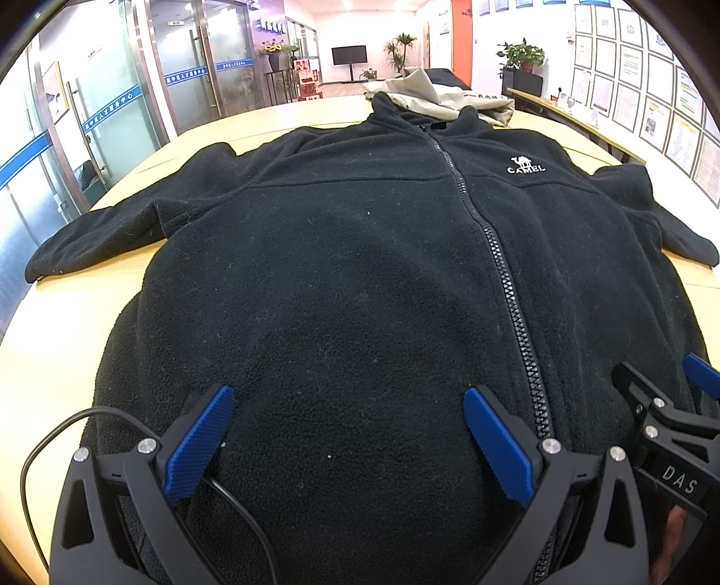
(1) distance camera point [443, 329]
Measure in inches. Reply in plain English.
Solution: It's roughly 5.2 inches from the lens.
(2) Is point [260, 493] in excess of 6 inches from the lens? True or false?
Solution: false
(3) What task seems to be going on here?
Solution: Someone seems to be getting ready to fold a piece of clothing that is laid out flat.
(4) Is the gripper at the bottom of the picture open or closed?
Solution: It's open.
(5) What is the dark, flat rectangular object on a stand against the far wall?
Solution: A TV or display screen.
